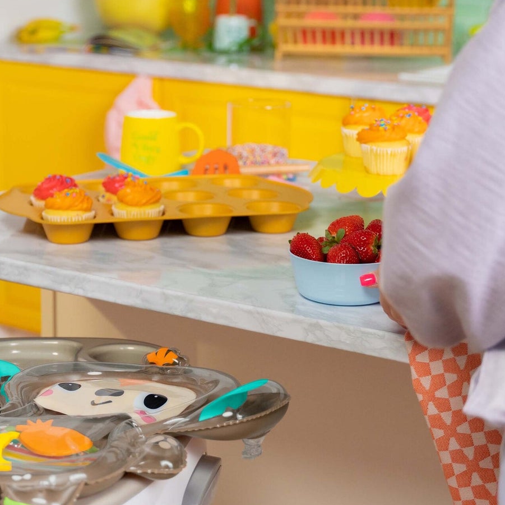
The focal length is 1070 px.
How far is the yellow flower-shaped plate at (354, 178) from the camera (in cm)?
158.6
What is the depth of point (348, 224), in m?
1.327
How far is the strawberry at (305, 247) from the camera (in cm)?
129.4
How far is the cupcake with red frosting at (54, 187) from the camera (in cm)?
157.7
